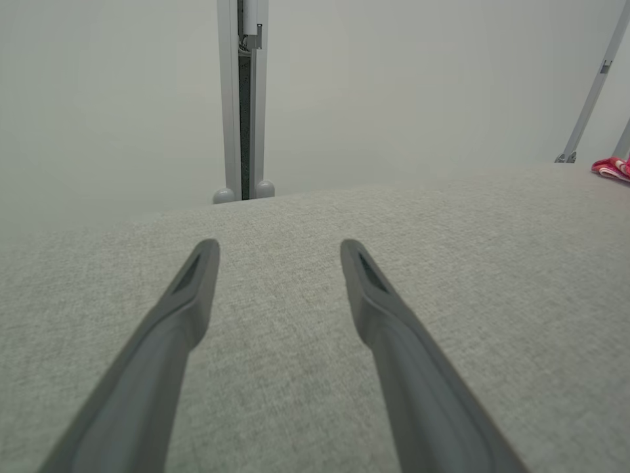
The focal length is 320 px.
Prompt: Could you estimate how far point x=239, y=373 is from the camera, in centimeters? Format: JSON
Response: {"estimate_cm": 11.8}

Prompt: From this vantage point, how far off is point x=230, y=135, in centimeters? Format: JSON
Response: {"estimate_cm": 56.8}

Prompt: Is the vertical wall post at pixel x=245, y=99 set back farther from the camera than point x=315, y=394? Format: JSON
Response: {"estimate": true}

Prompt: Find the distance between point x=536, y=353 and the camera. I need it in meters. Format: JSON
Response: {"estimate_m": 0.139}

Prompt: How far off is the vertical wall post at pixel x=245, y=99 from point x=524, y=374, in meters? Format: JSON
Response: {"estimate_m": 0.575}

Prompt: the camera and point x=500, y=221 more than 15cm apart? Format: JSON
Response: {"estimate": true}

